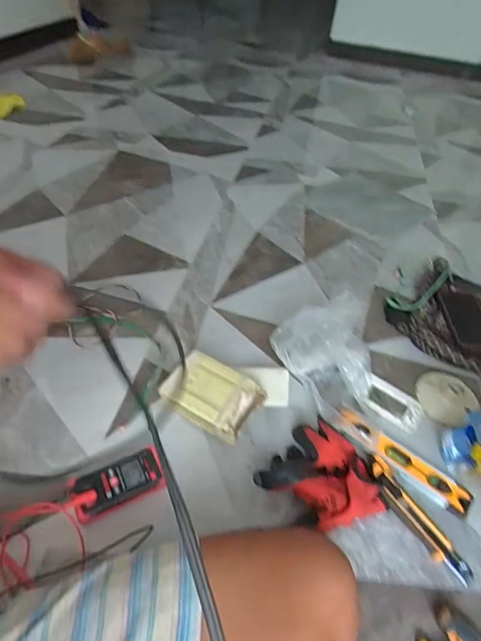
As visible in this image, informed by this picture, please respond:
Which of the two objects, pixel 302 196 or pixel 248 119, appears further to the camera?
pixel 248 119

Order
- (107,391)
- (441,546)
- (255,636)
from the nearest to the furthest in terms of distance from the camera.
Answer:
(255,636)
(441,546)
(107,391)

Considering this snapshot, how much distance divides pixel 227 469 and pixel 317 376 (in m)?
0.223

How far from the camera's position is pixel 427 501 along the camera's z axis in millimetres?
580

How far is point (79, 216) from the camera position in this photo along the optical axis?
1049 mm

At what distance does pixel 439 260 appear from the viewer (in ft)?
3.185

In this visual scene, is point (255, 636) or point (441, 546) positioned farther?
point (441, 546)

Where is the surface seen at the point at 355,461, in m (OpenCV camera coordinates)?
(0.159, 0.196, 0.560)

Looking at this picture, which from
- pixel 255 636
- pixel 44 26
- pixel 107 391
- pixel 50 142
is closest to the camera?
pixel 255 636

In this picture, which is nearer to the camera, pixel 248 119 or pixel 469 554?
pixel 469 554

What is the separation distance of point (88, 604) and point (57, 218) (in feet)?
2.955

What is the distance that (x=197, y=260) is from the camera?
941mm

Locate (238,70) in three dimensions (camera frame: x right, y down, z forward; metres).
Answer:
(-0.012, -1.404, 2.264)

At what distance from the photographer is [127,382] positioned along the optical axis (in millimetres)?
678

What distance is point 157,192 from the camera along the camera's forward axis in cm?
116.1

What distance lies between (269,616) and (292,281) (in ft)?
2.096

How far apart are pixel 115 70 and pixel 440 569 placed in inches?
97.90

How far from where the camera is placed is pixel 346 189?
1.262 m

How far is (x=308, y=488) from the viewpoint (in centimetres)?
52.3

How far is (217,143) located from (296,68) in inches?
50.15

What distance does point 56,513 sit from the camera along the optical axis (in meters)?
0.522

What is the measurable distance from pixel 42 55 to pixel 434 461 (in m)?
2.670

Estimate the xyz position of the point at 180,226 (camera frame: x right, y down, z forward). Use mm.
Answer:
(-157, -246, 1062)
